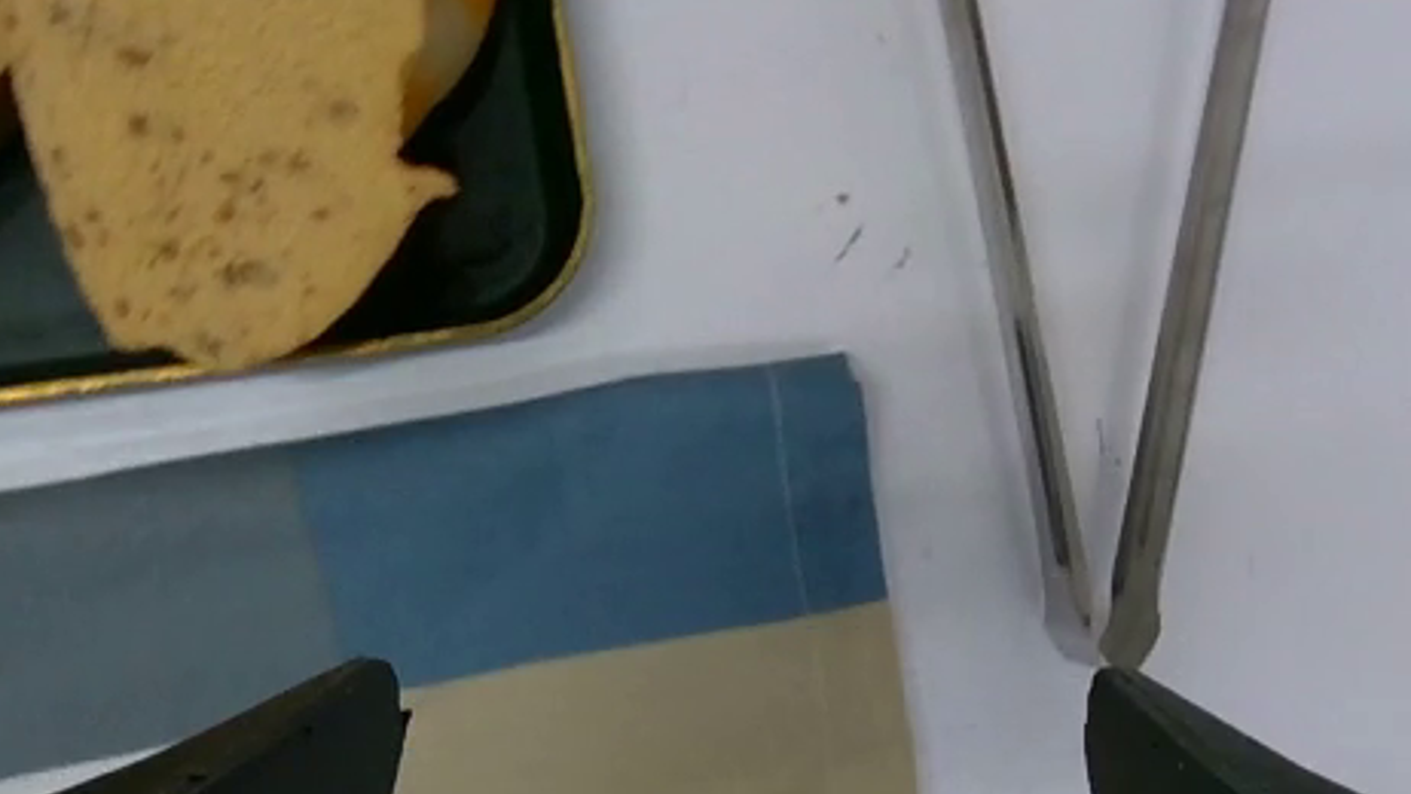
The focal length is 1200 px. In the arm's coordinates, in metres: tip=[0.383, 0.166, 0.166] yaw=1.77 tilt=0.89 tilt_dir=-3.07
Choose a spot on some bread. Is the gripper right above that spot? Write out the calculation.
Bread: at (218, 10)
Where the gripper would land: (670, 625)
Gap right in the picture: about -0.089 m
Gap up in the picture: about 0.119 m
Picture right, in the arm's axes = (cos(yaw), sin(yaw)) = (cos(1.77), sin(1.77)) = (-0.198, 0.980)
Picture up, in the arm's axes = (-sin(yaw), cos(yaw)) = (-0.980, -0.198)
Move = gap right * picture right + gap up * picture up = -0.089 * (-0.198, 0.980) + 0.119 * (-0.980, -0.198) = (-0.099, -0.111) m
Target = tip + move = (0.383, 0.166) + (-0.099, -0.111) = (0.284, 0.055) m
Length of the move = sqrt((-0.099)^2 + (-0.111)^2) = 0.149 m
Lined up (within 0.02 m)? 0.149 >= 0.02, so no
